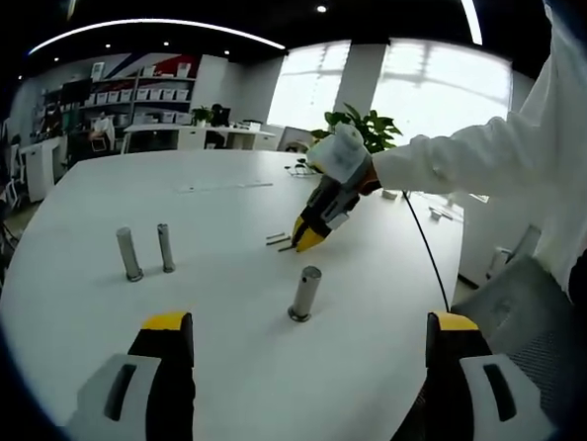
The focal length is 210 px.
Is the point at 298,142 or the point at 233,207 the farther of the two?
the point at 298,142

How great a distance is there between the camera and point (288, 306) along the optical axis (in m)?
0.232

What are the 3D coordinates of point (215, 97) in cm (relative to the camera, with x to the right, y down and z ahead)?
(-207.5, -321.9, 453.0)

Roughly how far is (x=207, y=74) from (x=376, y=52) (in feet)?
13.527

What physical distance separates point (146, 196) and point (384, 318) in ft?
1.730

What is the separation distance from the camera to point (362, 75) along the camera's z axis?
2325 millimetres

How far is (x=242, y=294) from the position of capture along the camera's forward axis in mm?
234

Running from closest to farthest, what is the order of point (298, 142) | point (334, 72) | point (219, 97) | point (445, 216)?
1. point (445, 216)
2. point (298, 142)
3. point (334, 72)
4. point (219, 97)

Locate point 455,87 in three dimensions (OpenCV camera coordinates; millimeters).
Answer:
(1839, -1578, 1499)

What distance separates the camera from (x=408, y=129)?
2085 millimetres

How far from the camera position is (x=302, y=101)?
335.9cm

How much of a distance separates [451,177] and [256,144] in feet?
10.828

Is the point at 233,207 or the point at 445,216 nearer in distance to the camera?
the point at 233,207

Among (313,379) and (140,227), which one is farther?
(140,227)

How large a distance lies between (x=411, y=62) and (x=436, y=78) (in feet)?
1.359

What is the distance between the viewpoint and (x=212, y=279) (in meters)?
0.243

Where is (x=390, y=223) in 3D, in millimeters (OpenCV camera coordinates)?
(285, 9, 567)

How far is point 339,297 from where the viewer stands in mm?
262

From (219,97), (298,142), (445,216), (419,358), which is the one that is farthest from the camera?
(219,97)

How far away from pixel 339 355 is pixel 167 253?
229 millimetres

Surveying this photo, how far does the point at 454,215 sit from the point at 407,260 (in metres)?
0.945

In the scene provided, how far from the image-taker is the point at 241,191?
0.541 metres

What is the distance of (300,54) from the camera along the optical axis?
3.216 m
